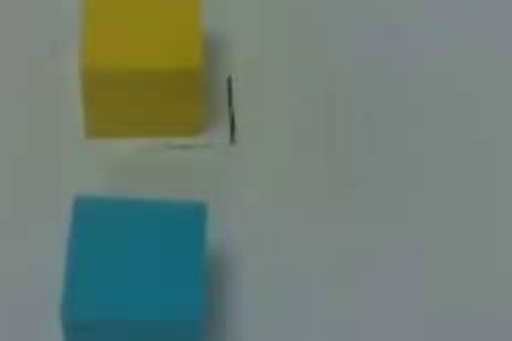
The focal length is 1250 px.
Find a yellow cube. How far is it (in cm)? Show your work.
Location: (140, 50)
Endpoints: (81, 58), (204, 58)
Apparent span = 204 - 81 = 123 px
True span ≈ 4.1 cm
Depth = focal length · true span / apparent span = 1250 · 4.1 / 123 = 41.7 cm
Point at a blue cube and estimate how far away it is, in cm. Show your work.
Location: (136, 251)
Endpoints: (64, 287), (206, 287)
Apparent span = 206 - 64 = 142 px
True span ≈ 4.1 cm
Depth = focal length · true span / apparent span = 1250 · 4.1 / 142 = 36.1 cm
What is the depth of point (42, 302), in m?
0.401
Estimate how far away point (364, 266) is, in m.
0.417
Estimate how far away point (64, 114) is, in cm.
44.8
